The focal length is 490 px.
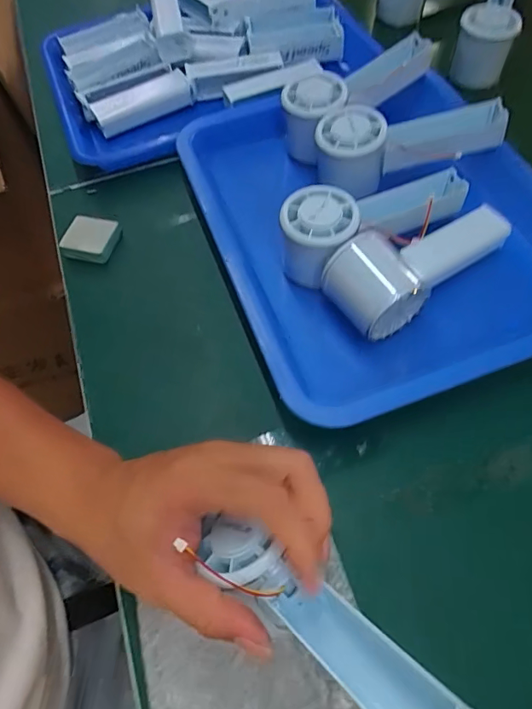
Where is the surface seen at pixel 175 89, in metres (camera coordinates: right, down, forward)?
(-0.094, -0.276, 0.506)

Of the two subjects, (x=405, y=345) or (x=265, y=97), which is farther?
(x=265, y=97)

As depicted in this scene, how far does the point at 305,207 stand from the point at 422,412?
16.7cm

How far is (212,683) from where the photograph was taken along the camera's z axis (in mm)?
259

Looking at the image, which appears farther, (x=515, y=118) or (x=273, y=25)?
(x=515, y=118)

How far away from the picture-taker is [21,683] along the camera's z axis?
0.297m

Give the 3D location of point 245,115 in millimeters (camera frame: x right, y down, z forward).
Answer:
(-20, -229, 466)

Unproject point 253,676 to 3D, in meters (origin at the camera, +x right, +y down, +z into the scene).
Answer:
(-0.007, 0.173, 0.261)

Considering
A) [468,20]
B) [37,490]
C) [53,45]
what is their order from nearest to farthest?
[37,490]
[468,20]
[53,45]

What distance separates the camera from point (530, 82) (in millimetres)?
1108

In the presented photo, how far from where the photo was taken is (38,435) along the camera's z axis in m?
0.287

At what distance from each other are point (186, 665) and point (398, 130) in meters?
0.411

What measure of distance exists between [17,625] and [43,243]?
458 millimetres

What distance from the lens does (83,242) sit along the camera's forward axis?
16.35 inches

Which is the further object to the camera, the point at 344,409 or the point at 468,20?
the point at 468,20

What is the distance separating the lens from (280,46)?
52.2 centimetres

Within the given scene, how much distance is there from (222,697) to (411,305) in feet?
0.852

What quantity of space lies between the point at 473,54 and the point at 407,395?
0.409 metres

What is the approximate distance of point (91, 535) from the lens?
24.1 centimetres

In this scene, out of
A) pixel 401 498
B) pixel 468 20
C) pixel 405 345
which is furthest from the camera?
pixel 468 20

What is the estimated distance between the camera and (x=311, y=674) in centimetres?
26.0

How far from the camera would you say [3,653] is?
0.295 meters

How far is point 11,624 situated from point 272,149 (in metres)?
0.435
